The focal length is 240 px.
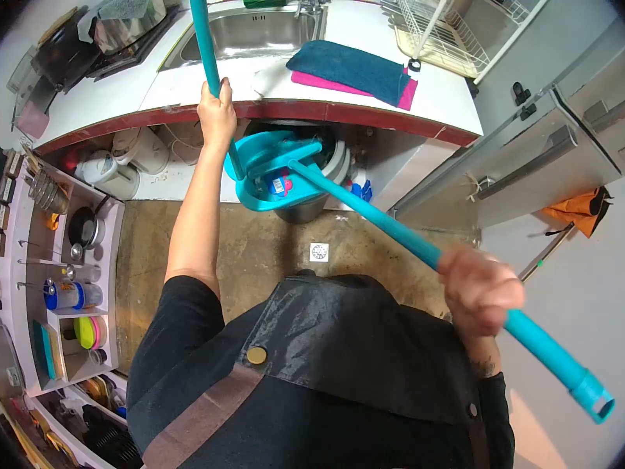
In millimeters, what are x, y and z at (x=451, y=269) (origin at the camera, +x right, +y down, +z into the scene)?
(108, 27, 164)

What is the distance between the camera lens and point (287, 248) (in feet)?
4.203

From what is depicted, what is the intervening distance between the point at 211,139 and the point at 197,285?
0.209 meters

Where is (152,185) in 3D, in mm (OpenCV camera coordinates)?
(-991, -302, 1237)

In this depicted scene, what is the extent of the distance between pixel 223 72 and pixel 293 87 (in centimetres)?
18.7

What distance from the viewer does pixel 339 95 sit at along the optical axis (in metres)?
0.445

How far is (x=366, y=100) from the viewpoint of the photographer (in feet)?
1.465

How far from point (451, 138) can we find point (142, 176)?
5.354 ft

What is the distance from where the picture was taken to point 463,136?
485 millimetres

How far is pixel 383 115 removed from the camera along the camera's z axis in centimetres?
47.2

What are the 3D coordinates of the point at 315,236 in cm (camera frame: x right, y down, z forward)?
(1.4, 1.2, 130.3)

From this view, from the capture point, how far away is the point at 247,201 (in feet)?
1.863

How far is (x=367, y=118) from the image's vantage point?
489mm

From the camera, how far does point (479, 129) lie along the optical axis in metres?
0.451

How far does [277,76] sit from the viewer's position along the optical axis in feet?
1.464
